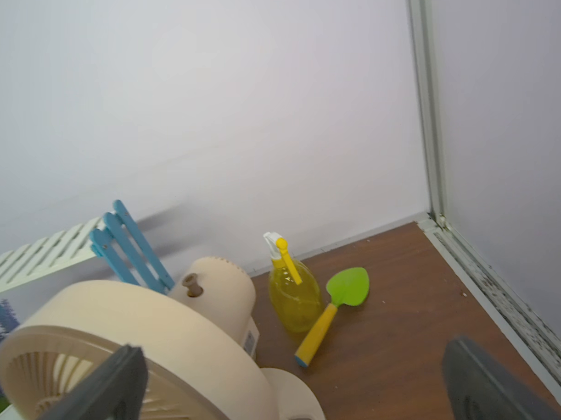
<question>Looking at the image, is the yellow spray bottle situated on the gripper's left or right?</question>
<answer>right</answer>
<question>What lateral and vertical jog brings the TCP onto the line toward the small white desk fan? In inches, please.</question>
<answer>left by 1.5 / down by 4.7</answer>
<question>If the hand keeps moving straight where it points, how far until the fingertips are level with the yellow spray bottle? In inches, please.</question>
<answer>12.3</answer>
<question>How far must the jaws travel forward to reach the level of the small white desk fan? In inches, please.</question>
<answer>2.1</answer>
